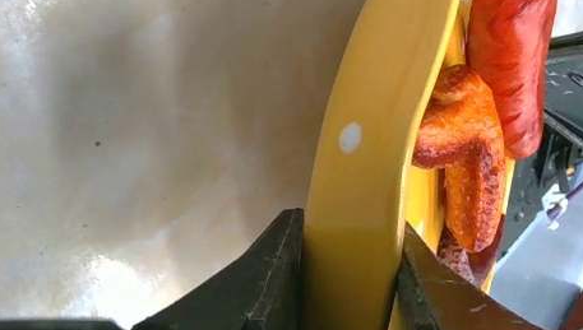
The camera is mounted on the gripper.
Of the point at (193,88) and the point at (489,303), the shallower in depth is the point at (489,303).
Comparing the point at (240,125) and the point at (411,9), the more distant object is the point at (240,125).
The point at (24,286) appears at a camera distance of 13.6 cm.
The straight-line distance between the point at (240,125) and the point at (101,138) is 4.5 cm.
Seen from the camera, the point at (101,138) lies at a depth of 13.6 cm.
